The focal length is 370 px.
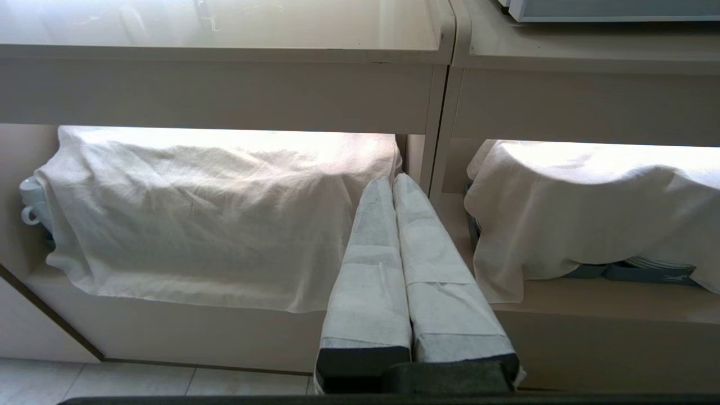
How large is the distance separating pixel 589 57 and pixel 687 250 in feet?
1.784

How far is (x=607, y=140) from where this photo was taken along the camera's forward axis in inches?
17.52

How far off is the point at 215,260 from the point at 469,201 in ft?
1.779

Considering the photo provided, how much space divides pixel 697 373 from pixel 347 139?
97.5 cm

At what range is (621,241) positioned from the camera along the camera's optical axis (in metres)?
0.685

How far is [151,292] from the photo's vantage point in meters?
0.756

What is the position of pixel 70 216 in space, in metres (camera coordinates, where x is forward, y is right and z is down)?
(0.753, -0.603, 0.018)

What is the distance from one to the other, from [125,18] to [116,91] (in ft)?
0.340

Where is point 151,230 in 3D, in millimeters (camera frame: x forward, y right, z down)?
(755, -433, 46)

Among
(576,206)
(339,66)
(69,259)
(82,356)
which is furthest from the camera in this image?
(82,356)

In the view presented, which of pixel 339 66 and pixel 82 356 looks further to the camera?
pixel 82 356

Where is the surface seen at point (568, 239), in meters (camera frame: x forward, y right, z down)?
(0.687, 0.391, 0.060)

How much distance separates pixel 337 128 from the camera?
45.8 centimetres

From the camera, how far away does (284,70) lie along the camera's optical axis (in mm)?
405

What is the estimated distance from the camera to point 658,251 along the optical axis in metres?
0.706

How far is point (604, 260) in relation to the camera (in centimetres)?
71.8

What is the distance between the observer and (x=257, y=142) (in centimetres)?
76.8

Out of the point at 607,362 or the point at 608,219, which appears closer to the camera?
the point at 608,219

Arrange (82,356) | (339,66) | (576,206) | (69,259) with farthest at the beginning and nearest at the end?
(82,356) → (69,259) → (576,206) → (339,66)

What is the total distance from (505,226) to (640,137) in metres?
0.314

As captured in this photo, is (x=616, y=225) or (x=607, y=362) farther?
(x=607, y=362)

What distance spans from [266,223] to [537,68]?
52.6 centimetres

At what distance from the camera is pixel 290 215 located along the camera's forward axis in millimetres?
704
